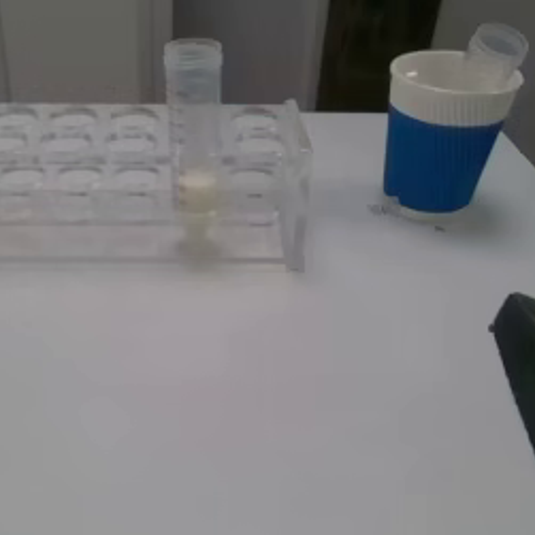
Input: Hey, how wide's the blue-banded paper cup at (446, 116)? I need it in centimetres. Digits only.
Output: 6.3
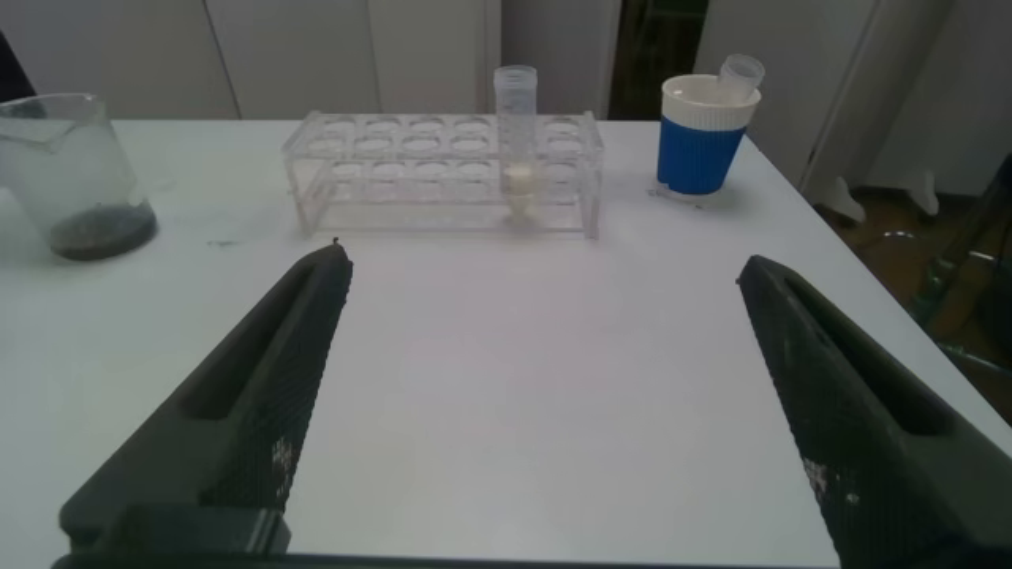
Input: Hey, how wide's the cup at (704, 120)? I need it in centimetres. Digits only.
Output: 6.3
